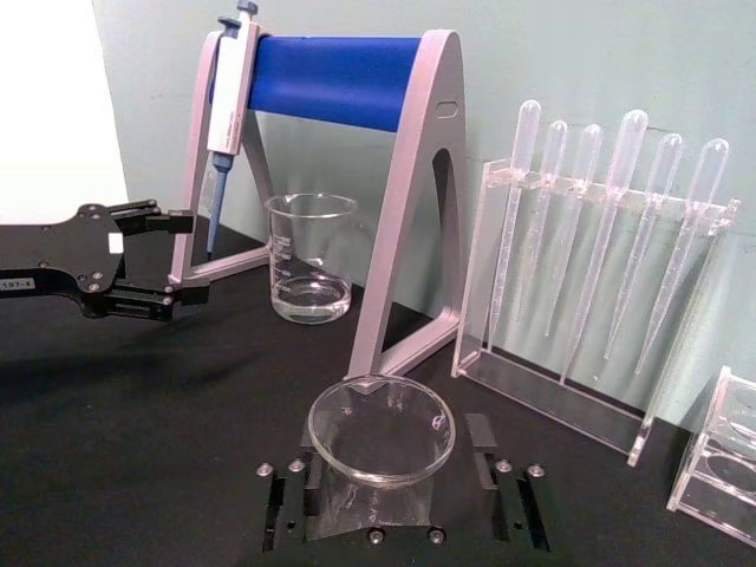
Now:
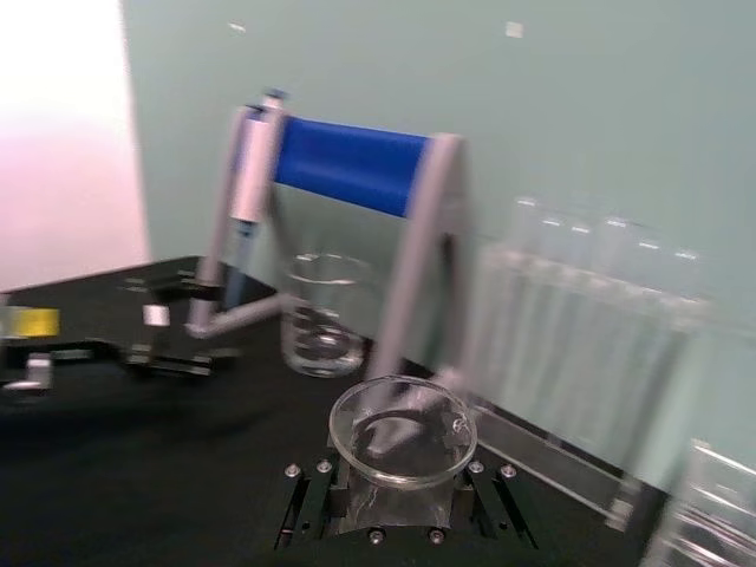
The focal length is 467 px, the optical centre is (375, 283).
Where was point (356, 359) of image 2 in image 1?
[345, 306]
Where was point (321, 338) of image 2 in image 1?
[308, 284]
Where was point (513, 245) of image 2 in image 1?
[517, 159]
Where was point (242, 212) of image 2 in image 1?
[219, 143]
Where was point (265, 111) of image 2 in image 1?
[237, 26]
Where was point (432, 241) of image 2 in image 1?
[426, 159]
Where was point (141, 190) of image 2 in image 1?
[119, 149]
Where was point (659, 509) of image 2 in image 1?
[683, 447]
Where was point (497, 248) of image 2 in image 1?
[498, 165]
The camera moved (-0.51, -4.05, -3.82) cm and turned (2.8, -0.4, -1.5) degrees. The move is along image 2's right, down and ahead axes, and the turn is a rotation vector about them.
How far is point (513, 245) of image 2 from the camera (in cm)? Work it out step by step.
Match in image 1: (517, 159)
Lens distortion: small
With the camera's turn undone = (517, 159) rotated by (-2.8, 0.4, 1.5) degrees = (522, 187)
Disparity in y = 187 - 245 = -58 px
Pixels from centre = 187 - 283 = -96 px
Depth = (focal length · move down - pixels from centre · move ahead) / disparity = (467 · (-4.05) - (-96) · (-3.82)) / (-58) = (-1891.35 - 366.72) / (-58) = -2258.07 / (-58) = 38.9 cm
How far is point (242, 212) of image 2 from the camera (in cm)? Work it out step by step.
Match in image 1: (219, 143)
Lens distortion: small
With the camera's turn undone = (219, 143) rotated by (-2.8, 0.4, 1.5) degrees = (228, 164)
Disparity in y = 164 - 212 = -48 px
Pixels from centre = 164 - 283 = -119 px
Depth = (focal length · move down - pixels from centre · move ahead) / disparity = (467 · (-4.05) - (-119) · (-3.82)) / (-48) = (-1891.35 - 454.58) / (-48) = -2345.93 / (-48) = 48.9 cm
